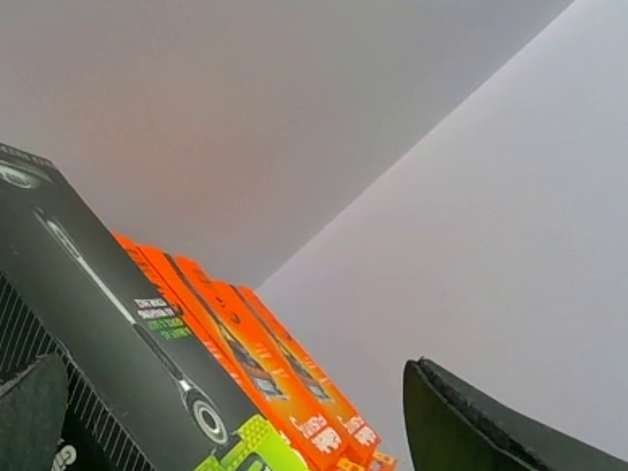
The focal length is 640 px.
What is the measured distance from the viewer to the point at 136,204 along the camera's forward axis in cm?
43.7

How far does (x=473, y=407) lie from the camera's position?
110 millimetres

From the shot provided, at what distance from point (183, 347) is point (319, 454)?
0.181 m

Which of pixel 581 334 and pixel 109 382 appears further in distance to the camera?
pixel 581 334

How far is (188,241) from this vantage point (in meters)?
0.519

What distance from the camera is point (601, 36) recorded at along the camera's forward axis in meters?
0.653

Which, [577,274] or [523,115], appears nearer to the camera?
[577,274]

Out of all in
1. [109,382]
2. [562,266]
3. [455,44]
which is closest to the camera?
[109,382]

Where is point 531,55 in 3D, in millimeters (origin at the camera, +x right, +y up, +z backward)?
(214, 176, -667)

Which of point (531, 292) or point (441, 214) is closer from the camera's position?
point (531, 292)

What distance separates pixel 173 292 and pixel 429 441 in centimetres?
26.6

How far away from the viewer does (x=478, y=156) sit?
657mm

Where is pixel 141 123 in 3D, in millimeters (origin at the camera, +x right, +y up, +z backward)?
(-104, 67, -382)

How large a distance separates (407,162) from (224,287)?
27.0 centimetres

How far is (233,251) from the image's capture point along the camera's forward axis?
0.583 meters

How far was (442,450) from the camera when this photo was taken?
4.67 inches

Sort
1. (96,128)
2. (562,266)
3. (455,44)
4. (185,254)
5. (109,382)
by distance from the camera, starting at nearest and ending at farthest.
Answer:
(109,382)
(96,128)
(185,254)
(455,44)
(562,266)

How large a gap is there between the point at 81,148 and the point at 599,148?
48.1cm

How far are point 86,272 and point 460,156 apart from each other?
52.2cm

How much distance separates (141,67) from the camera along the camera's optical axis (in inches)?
13.79

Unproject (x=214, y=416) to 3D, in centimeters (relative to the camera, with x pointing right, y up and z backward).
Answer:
(-3.1, -5.7, -19.4)

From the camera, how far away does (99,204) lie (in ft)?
1.343
